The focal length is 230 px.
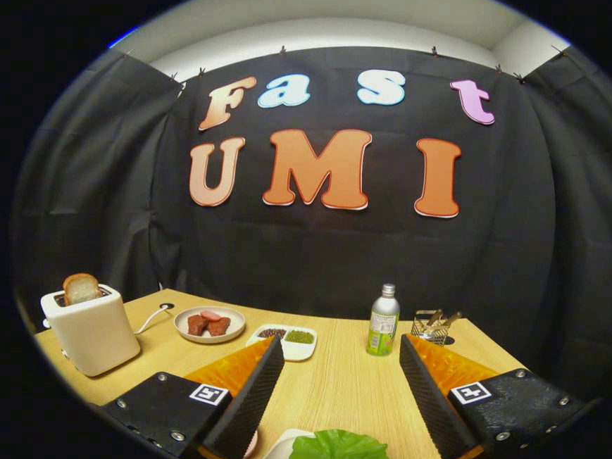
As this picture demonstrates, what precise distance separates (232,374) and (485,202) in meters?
0.87

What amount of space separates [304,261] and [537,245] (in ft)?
3.02

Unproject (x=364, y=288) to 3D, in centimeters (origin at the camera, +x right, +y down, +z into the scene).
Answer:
(19.4, 22.8, 74.0)

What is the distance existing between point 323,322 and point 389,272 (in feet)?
0.96

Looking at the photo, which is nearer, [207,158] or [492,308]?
[492,308]

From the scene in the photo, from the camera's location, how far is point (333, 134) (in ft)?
2.55

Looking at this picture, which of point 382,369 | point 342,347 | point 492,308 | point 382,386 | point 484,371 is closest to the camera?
point 484,371

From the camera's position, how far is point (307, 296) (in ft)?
2.62

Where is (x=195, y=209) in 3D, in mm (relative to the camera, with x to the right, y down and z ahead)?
(-504, -109, 963)

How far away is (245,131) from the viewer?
2.924 ft

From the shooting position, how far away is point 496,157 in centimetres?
60.4

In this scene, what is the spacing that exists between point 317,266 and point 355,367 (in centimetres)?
45.0

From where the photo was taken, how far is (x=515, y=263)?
0.58 meters

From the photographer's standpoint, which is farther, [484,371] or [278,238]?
[278,238]

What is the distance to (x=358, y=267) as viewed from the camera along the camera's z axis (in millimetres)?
747

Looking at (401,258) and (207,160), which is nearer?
(401,258)

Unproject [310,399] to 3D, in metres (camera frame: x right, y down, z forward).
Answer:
(-0.009, 0.317, 0.281)

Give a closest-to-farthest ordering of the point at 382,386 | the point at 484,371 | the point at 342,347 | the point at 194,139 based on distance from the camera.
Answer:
the point at 484,371 → the point at 382,386 → the point at 342,347 → the point at 194,139

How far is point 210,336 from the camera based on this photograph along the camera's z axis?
45.6cm

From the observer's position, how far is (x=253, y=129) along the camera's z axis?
0.88m

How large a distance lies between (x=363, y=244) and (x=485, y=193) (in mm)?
497

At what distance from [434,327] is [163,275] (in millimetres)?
1194

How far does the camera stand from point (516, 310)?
56.5 centimetres
